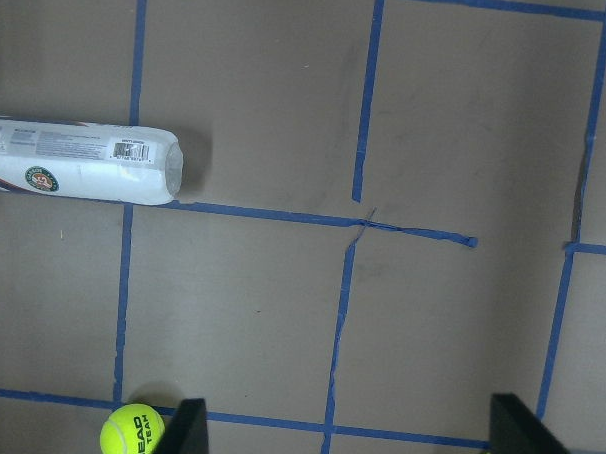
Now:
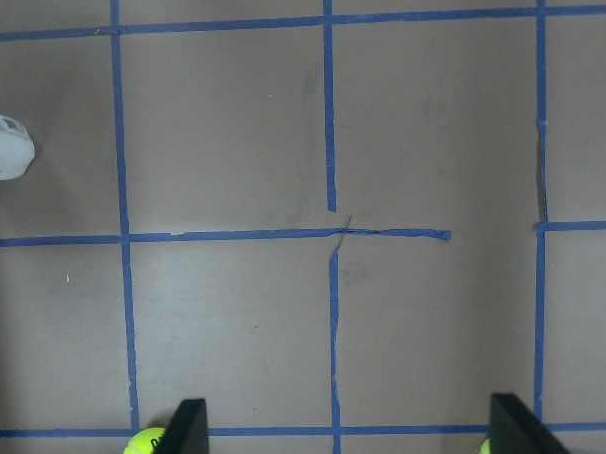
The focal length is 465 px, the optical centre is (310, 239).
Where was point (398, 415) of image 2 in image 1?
[394, 420]
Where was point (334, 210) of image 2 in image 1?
[358, 200]
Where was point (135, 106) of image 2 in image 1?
[157, 57]
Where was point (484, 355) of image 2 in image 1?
[491, 370]
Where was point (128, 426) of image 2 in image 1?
[109, 398]
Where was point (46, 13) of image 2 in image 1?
out of view
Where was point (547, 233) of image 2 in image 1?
[576, 254]
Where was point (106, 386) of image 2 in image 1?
[90, 354]
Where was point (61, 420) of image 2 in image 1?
[38, 384]
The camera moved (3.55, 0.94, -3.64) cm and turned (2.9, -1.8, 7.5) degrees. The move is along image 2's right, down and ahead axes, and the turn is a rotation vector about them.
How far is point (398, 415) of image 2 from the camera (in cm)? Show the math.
Same point in image 1: (394, 420)
Lens distortion: small
With the camera's turn undone = (394, 420) rotated by (-2.9, 1.8, -7.5) degrees = (436, 435)
Parallax in x = 436 - 398 = 38 px
Pixels from centre = 436 - 310 = 126 px
Depth = (focal length * move right - pixels from centre * move ahead) / parallax = (465 * 3.55 - 126 * (-3.64)) / 38 = (1650.75 - (-458.64)) / 38 = 2109.39 / 38 = 55.5 cm
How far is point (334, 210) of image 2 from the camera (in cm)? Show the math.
Same point in image 1: (358, 200)
Lens distortion: small
With the camera's turn undone = (358, 200) rotated by (-2.9, 1.8, -7.5) degrees = (369, 217)
Parallax in x = 369 - 334 = 35 px
Pixels from centre = 369 - 310 = 59 px
Depth = (focal length * move right - pixels from centre * move ahead) / parallax = (465 * 3.55 - 59 * (-3.64)) / 35 = (1650.75 - (-214.76)) / 35 = 1865.51 / 35 = 53.3 cm
